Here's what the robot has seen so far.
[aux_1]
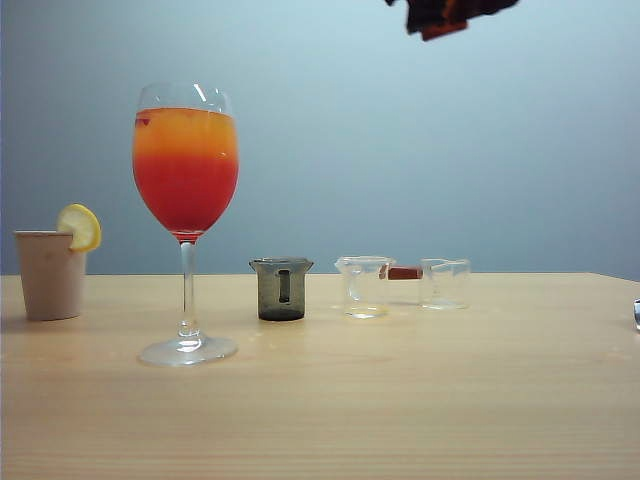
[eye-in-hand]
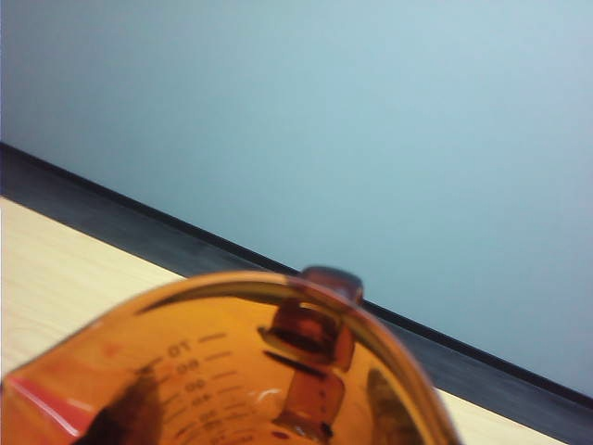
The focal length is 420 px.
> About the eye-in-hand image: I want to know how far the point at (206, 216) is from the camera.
approx. 1.89 m
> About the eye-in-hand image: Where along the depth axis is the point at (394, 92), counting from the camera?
approx. 1.44 m
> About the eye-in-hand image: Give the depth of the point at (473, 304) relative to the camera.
approx. 1.77 m
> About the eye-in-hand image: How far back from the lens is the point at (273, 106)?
approx. 1.56 m
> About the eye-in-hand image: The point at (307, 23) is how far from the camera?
approx. 1.40 m
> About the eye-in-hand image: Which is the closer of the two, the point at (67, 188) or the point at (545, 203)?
the point at (545, 203)
